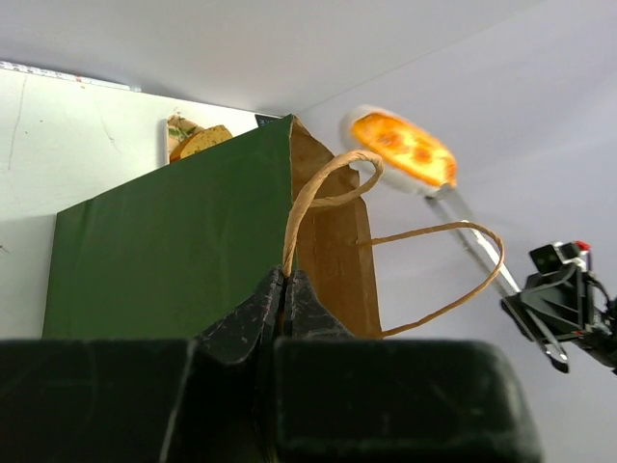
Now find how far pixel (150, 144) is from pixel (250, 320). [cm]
45.8 centimeters
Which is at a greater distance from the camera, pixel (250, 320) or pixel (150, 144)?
pixel (150, 144)
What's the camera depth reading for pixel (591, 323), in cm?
45.6 centimeters
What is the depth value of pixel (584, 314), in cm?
46.2 centimeters
